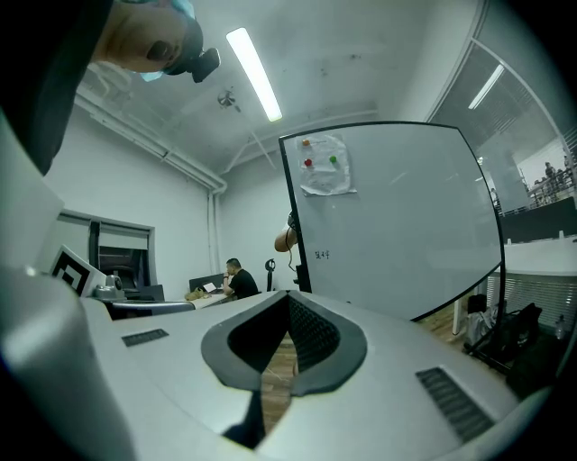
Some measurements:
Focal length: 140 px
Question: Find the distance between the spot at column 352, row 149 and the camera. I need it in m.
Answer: 0.501 meters

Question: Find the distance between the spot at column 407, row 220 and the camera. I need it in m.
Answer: 0.425 meters

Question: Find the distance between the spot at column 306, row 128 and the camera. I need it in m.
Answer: 2.353 meters

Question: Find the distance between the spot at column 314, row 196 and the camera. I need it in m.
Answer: 0.500 meters

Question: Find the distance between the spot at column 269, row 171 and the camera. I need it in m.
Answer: 2.740 meters

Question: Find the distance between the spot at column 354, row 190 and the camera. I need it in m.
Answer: 0.474 meters

